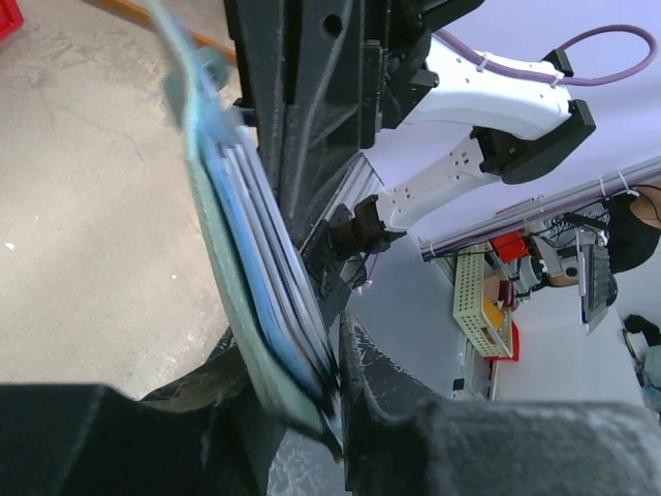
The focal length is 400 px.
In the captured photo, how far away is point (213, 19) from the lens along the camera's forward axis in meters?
0.70

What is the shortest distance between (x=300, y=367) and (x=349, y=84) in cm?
13.4

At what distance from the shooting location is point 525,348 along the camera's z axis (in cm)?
315.4

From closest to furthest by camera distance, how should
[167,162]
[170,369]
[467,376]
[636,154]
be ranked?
[170,369] → [167,162] → [636,154] → [467,376]

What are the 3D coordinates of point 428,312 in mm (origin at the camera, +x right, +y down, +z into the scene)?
(221, 146, 963)

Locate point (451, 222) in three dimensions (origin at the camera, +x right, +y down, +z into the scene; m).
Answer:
(0.291, -0.072, 1.006)

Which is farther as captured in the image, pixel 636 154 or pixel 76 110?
pixel 636 154

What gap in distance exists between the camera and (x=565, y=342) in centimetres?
297.9

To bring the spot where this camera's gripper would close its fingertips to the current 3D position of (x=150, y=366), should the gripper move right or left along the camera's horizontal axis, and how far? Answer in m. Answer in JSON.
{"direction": "left", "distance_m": 0.196}

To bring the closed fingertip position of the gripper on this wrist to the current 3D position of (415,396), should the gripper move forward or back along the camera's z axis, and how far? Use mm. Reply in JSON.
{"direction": "back", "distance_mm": 71}

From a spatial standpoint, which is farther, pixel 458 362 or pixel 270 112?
pixel 458 362

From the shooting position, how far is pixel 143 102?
538 millimetres

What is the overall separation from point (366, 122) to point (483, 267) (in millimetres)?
984

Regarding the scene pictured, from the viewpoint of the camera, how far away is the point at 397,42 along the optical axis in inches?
10.53

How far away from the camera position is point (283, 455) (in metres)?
0.53

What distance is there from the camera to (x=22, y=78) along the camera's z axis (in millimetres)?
430

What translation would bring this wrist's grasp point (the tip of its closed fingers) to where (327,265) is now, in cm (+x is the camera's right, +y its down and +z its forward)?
(-0.5, -0.1, 56.1)

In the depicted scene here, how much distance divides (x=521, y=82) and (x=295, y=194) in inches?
12.73

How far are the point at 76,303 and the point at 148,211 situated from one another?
0.14 metres

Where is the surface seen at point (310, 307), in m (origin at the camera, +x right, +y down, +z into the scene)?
(-0.006, 0.014, 0.099)

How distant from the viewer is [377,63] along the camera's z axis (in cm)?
18.3

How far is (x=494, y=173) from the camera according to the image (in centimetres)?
49.1

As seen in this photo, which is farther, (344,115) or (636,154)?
(636,154)

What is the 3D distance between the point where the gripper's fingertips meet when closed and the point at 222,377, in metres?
0.07

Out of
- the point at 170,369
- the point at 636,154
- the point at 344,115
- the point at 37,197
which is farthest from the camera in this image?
the point at 636,154

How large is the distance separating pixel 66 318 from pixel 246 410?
1.302ft

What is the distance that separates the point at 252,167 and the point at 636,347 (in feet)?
11.28
